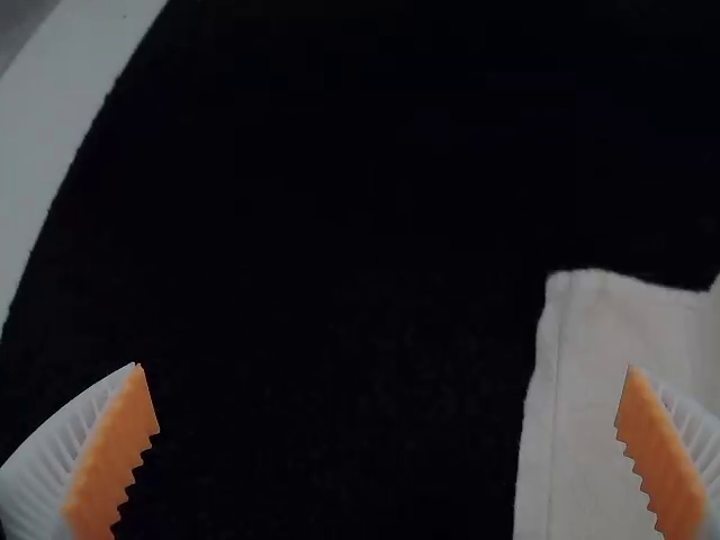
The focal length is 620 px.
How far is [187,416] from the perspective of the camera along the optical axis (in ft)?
0.841

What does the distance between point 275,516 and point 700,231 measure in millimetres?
253

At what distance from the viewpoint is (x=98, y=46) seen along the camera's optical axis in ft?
1.503

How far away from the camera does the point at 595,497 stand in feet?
0.732

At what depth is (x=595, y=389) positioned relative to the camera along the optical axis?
249 mm

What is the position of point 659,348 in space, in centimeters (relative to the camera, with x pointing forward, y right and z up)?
(25.7, 12.1, -3.0)

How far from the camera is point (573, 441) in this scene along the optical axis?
23.8 centimetres

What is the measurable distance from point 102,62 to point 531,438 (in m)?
0.439

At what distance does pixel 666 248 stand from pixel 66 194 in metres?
0.359

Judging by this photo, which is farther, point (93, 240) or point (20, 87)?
point (20, 87)

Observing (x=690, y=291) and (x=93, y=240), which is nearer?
(x=690, y=291)

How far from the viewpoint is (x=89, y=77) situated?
0.429 meters

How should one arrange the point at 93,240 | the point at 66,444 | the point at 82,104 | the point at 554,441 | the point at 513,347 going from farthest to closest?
the point at 82,104 → the point at 93,240 → the point at 513,347 → the point at 554,441 → the point at 66,444

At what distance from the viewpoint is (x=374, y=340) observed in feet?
0.896

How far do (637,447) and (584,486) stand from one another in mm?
125

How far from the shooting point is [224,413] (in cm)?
25.6

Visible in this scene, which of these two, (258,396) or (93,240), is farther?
(93,240)

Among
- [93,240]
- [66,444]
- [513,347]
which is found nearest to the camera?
[66,444]

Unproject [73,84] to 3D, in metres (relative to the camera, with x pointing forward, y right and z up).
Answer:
(0.426, -0.265, 0.163)

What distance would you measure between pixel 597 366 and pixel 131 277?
23.6 cm

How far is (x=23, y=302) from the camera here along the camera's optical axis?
0.985ft

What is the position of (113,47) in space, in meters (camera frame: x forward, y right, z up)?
(0.452, -0.244, 0.203)

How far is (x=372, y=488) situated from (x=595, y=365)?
4.28 inches
